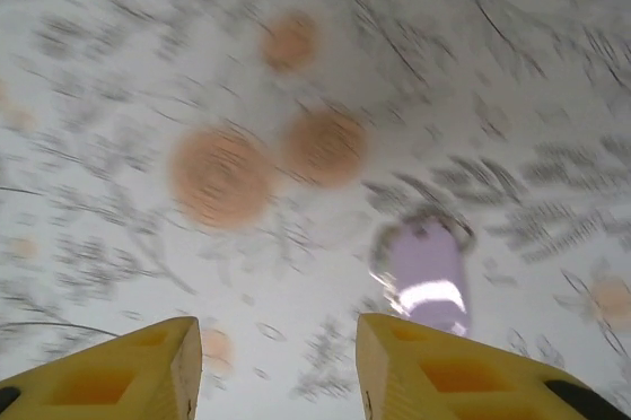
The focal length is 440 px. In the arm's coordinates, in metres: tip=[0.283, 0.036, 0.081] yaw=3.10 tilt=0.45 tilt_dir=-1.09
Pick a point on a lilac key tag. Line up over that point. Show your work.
Lilac key tag: at (417, 262)
Where the gripper would land: (320, 254)
Error right in the picture ≈ 0.033 m
Error up in the picture ≈ -0.002 m
Picture right, in the arm's axes = (cos(yaw), sin(yaw)) = (cos(3.10), sin(3.10)) = (-0.999, 0.042)
Picture up, in the arm's axes = (-sin(yaw), cos(yaw)) = (-0.042, -0.999)
Move = error right × picture right + error up × picture up = 0.033 × (-0.999, 0.042) + (-0.002) × (-0.042, -0.999) = (-0.033, 0.003) m
Goal = tip + move = (0.283, 0.036) + (-0.033, 0.003) = (0.250, 0.039) m
Length of the move = √((-0.033)² + 0.003²) = 0.033 m
Lined up already (within 0.02 m)? 0.033 ≥ 0.02, so no
